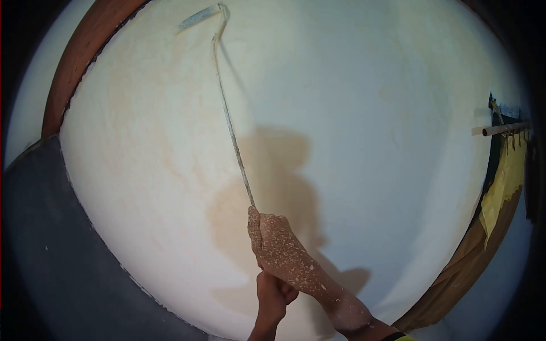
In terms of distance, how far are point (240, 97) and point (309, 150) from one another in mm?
167

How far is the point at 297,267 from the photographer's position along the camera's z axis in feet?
0.680

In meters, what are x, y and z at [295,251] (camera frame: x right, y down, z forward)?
(0.034, 0.097, 0.220)

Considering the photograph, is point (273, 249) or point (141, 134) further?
point (141, 134)

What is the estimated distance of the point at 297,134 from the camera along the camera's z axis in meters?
0.322

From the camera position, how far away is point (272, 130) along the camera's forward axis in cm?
32.0

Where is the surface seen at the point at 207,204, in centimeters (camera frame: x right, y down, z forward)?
(-15.4, 6.2, 41.2)

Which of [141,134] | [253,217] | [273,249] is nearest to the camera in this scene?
[273,249]

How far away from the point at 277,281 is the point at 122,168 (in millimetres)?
532

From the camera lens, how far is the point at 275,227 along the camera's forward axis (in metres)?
0.232

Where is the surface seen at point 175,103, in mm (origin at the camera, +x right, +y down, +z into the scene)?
(-198, -162, 306)

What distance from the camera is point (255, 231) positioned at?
23.4cm

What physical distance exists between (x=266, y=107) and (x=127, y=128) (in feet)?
1.228

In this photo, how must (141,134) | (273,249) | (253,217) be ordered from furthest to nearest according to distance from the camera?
1. (141,134)
2. (253,217)
3. (273,249)

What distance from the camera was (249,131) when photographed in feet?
1.059

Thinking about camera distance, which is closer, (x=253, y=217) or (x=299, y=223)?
(x=253, y=217)

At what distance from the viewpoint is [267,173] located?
353 millimetres

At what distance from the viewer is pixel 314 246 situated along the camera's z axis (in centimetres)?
42.3

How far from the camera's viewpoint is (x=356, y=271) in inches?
19.01

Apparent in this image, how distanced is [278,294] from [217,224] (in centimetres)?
26.5

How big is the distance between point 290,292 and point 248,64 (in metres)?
0.410

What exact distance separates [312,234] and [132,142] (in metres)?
0.532
